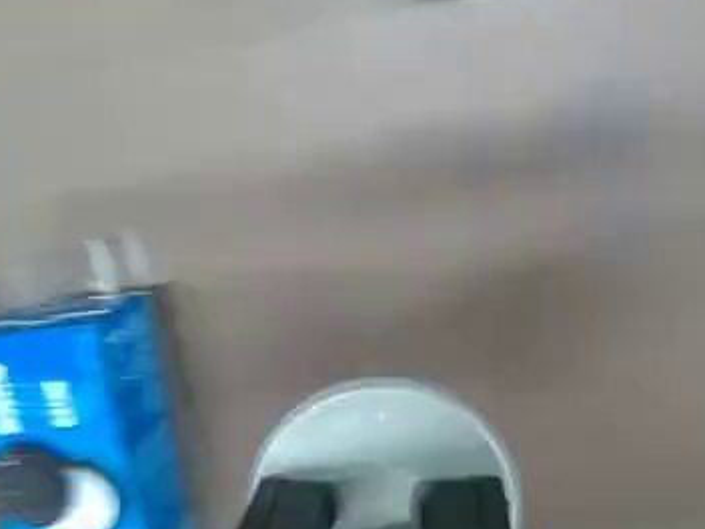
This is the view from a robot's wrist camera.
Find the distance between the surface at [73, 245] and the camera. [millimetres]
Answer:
403 mm
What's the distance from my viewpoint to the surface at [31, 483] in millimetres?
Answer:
338 mm
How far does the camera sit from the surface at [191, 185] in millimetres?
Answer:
387 mm
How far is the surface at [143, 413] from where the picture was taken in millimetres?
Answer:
355 mm
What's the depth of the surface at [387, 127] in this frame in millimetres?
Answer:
367 mm
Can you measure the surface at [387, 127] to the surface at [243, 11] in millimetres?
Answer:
85 mm
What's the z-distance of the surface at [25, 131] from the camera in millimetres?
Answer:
393 mm
